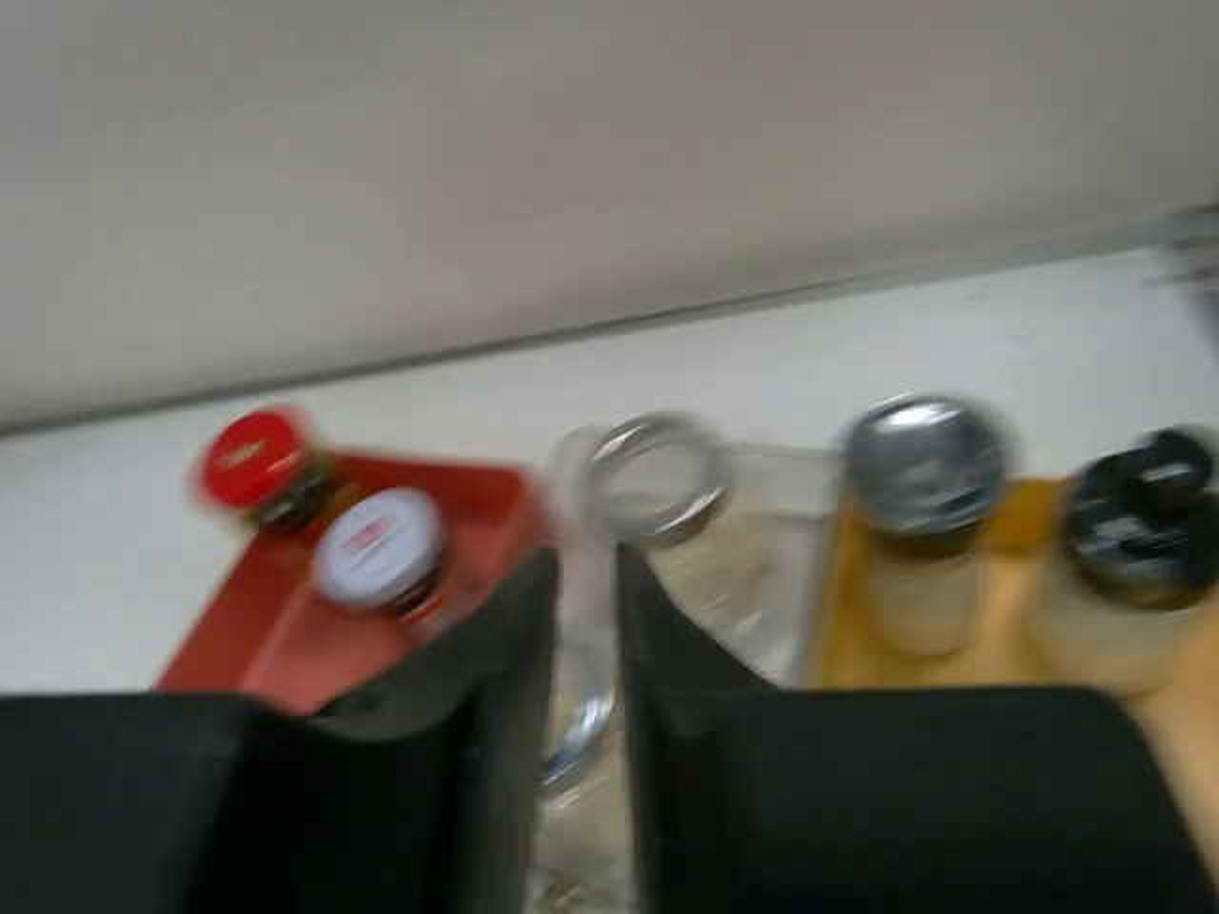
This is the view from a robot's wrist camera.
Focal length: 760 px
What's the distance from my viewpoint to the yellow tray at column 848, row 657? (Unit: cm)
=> About 37.0 centimeters.
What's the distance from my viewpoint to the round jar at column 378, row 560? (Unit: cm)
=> About 37.2 centimeters.
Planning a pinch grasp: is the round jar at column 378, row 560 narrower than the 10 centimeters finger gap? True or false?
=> True.
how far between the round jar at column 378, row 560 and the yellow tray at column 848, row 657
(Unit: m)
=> Looks like 0.237 meters.
